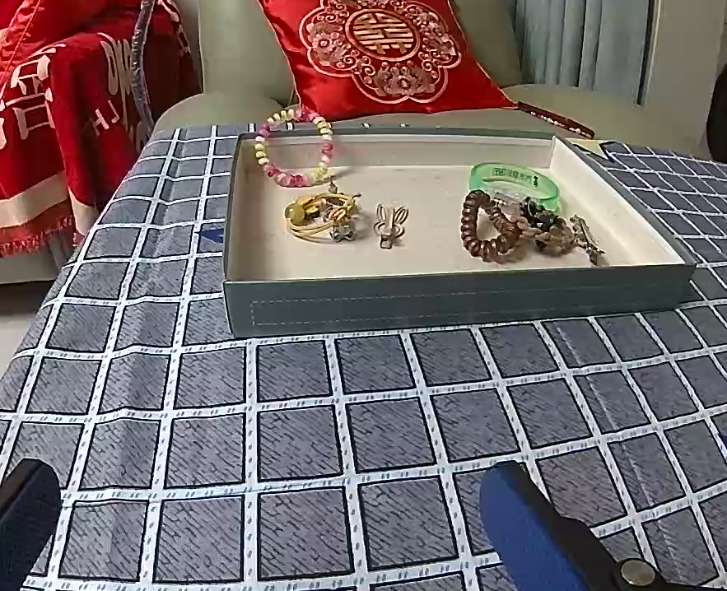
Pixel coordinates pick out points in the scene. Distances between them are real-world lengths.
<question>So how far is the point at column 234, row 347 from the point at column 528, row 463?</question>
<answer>153 mm</answer>
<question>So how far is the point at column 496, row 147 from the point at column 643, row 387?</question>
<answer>267 mm</answer>
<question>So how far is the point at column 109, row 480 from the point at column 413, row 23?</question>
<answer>986 mm</answer>
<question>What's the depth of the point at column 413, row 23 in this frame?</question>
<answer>916 mm</answer>
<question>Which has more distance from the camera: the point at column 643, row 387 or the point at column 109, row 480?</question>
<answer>The point at column 643, row 387</answer>
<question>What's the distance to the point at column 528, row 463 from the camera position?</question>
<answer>204 mm</answer>
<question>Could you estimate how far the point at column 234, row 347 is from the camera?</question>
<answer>251 mm</answer>
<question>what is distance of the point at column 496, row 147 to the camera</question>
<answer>438 mm</answer>
